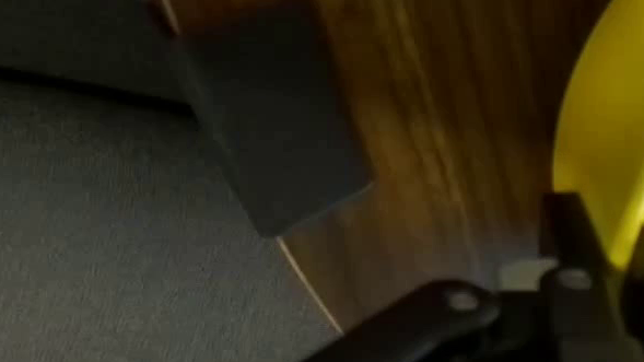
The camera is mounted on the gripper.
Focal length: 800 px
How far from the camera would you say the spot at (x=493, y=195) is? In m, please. 0.201 m
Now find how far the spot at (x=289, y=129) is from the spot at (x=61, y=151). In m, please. 0.759 m
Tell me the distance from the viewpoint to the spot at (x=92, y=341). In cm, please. 93.4 cm
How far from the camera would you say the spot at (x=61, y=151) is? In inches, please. 34.8 in
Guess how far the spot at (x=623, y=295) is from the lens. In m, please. 0.132 m
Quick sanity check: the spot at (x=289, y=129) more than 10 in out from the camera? No
